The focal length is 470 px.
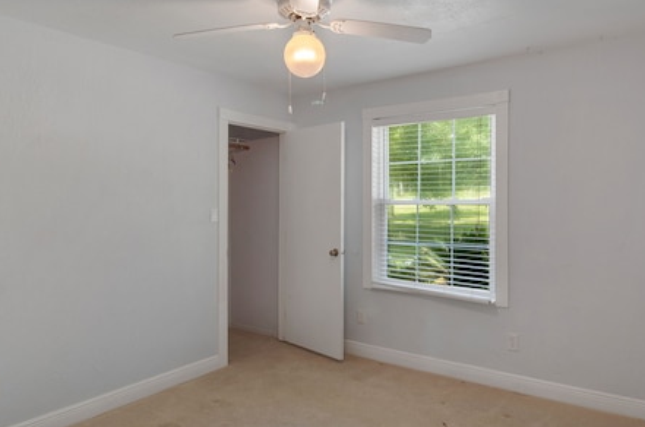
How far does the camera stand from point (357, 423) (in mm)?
2898

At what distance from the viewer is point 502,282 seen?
3365mm

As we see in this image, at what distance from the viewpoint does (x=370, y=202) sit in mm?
4055

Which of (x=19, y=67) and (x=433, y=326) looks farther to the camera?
(x=433, y=326)

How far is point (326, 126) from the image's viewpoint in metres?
4.06

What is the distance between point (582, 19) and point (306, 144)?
93.9 inches

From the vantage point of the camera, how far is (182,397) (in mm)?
3321

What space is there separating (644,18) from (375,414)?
9.24 ft

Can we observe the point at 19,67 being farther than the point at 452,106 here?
No

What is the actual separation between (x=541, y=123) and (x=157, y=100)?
8.93 feet

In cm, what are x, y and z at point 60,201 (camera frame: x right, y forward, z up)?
(-158, 289, 8)

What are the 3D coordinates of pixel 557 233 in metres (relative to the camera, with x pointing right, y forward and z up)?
(1.60, 3.14, -0.13)

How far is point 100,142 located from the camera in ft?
10.1

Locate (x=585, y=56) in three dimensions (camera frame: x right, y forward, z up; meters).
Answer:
(1.72, 2.97, 1.03)

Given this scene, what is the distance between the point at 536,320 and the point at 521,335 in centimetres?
15

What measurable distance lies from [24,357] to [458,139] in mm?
3167

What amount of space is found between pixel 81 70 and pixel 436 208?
2.68 m

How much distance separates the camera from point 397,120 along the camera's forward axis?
12.7 ft

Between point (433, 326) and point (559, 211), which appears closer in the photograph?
point (559, 211)

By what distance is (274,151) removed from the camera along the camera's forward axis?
191 inches

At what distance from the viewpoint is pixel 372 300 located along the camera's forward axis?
4.11 metres
